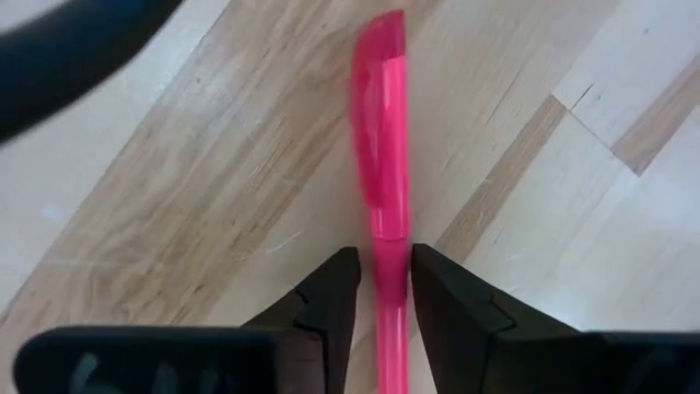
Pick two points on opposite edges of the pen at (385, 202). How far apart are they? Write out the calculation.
Physical size ~ 1.2 cm
Opposite edges: (364, 203), (410, 201)
Size in pixels = sqrt((410 - 364)**2 + (203 - 201)**2) = 46 px
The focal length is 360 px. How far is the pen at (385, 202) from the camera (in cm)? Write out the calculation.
Depth = focal length * physical size / size in pixels = 360 * 1.2 / 46 = 9.4 cm
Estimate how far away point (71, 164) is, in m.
0.083
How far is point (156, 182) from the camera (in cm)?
8.6
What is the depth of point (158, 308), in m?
0.089
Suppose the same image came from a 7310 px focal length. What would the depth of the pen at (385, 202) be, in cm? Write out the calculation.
Depth = focal length * physical size / size in pixels = 7310 * 1.2 / 46 = 190.7 cm
